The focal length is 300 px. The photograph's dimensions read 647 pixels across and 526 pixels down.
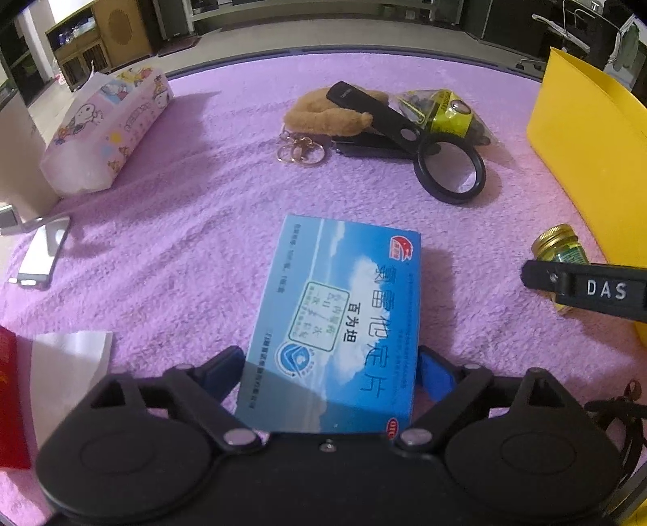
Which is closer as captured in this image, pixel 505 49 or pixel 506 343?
pixel 506 343

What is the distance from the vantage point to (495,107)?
28.0 centimetres

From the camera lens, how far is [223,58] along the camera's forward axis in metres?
0.34

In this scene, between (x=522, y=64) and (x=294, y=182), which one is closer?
(x=294, y=182)

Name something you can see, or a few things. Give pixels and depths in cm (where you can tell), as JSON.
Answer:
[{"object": "cartoon tissue pack", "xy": [105, 130], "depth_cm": 19.0}, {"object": "red booklet", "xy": [10, 405]}, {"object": "brown plush keychain", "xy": [324, 117], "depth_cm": 19.8}, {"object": "phone", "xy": [39, 259]}, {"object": "yellow-black packet", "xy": [445, 113], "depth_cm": 20.7}, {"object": "black magnifying glass", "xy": [449, 168]}]

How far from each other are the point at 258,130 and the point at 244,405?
224mm

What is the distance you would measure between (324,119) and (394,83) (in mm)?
159

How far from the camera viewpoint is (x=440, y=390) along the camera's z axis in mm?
110

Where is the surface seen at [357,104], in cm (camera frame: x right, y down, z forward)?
(2.1, -12.5, 19.1)

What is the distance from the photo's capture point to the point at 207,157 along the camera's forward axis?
222 mm

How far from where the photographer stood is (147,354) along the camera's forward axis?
0.15m

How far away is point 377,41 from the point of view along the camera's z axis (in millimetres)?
1255

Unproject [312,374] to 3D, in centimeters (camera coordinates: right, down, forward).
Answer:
(-0.7, 4.0, 12.0)

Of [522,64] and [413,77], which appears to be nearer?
[413,77]

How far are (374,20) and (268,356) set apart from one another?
7.394ft

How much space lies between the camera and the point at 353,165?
8.50 inches

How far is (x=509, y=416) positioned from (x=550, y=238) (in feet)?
0.50

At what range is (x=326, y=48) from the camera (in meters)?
0.34
